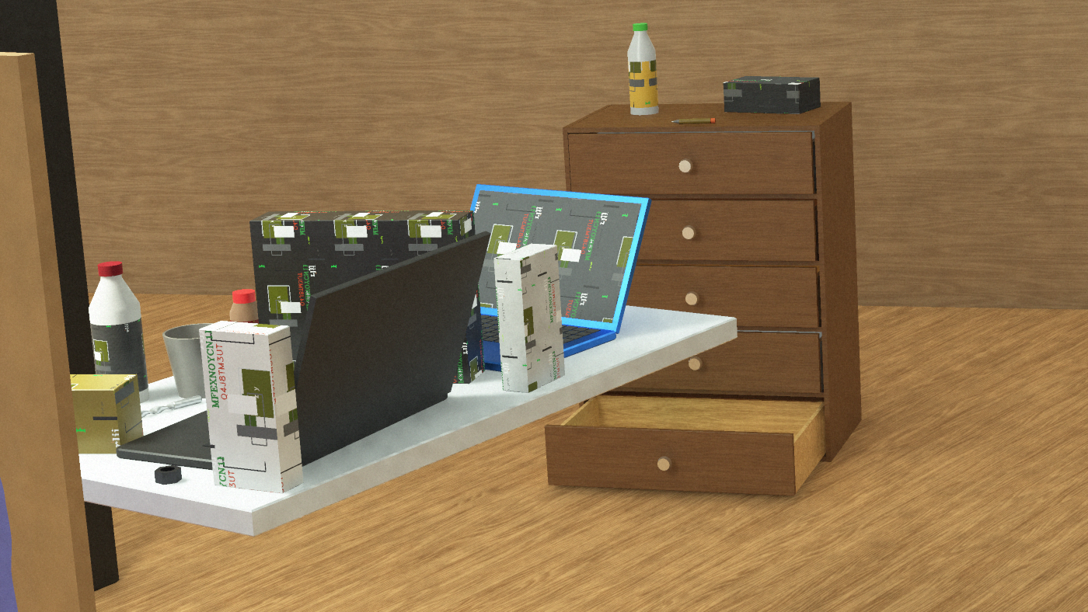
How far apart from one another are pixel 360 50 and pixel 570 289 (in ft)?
10.40

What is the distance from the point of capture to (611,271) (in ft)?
10.14

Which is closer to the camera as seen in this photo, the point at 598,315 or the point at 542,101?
the point at 598,315

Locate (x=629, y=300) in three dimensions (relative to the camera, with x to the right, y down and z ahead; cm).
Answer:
(17.3, -1.0, 465.3)

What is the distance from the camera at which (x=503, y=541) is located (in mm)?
4250

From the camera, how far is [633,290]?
4.64 metres

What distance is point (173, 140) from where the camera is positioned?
6.43 m

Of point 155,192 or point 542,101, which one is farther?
point 155,192

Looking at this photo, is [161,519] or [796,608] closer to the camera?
[796,608]

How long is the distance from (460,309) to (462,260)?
75 mm

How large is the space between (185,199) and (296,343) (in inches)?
141.79

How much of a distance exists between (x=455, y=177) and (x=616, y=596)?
2.42m

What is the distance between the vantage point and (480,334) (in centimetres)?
292.5

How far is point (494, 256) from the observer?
3220 millimetres

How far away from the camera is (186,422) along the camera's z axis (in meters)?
2.74

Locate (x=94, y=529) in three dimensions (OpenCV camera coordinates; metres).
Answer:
(-0.797, 0.396, 4.103)

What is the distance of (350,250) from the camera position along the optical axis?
2.89 metres

